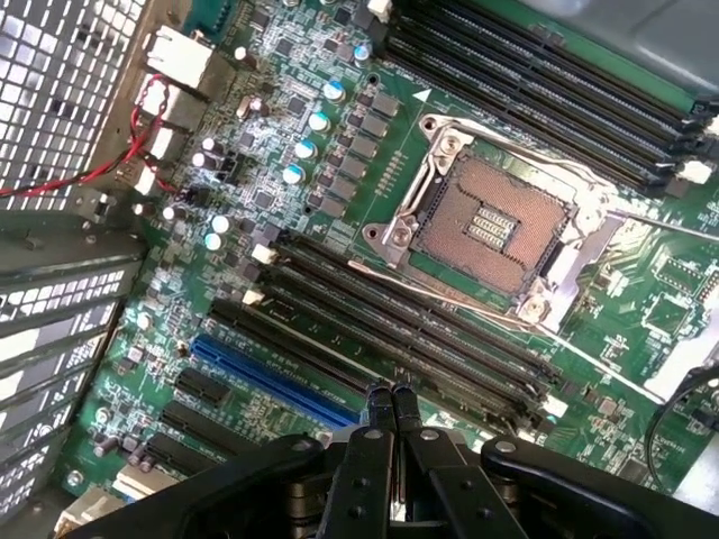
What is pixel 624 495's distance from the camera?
0.262 feet

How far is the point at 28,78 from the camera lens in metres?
0.137

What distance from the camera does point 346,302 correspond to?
213 mm

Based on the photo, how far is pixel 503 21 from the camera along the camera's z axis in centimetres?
19.0

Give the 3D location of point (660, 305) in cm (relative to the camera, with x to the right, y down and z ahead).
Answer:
(13.9, 1.4, 20.2)

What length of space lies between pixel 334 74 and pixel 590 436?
8.29 inches

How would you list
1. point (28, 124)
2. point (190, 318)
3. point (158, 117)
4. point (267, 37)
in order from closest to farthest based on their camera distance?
point (28, 124) < point (158, 117) < point (267, 37) < point (190, 318)

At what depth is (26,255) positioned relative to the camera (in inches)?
6.15

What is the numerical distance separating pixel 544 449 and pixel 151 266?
0.195 meters

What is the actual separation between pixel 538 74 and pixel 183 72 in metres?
0.150

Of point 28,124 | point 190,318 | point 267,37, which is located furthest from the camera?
point 190,318

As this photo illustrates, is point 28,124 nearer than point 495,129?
Yes

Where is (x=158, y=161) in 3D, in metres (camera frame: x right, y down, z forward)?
(-0.091, -0.052, 0.200)

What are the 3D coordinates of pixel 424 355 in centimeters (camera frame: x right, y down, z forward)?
(3.1, 3.8, 21.0)

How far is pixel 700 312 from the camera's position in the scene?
20.1 centimetres

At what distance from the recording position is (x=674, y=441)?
0.210 metres

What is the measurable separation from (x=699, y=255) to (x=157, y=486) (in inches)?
11.15

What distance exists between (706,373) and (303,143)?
19.9 centimetres

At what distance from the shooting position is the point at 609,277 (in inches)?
7.98

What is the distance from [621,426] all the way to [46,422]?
27.8cm

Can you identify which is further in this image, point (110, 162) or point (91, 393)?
point (91, 393)

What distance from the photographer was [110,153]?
0.615 feet

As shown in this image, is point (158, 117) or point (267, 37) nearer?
point (158, 117)
